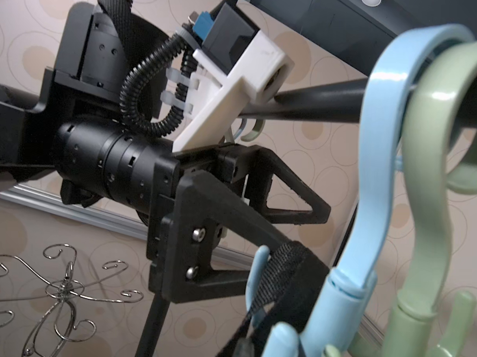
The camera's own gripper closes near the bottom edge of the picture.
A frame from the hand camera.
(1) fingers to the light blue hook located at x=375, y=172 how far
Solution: 6.9 cm
